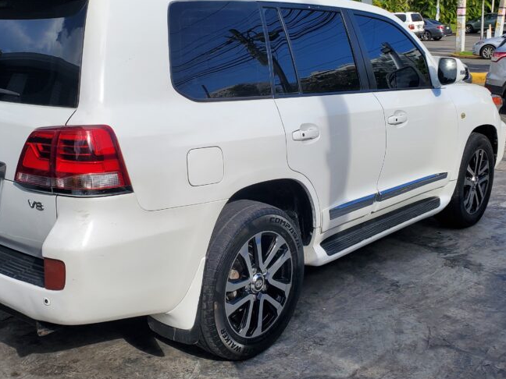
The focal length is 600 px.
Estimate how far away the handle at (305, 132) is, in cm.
303.0
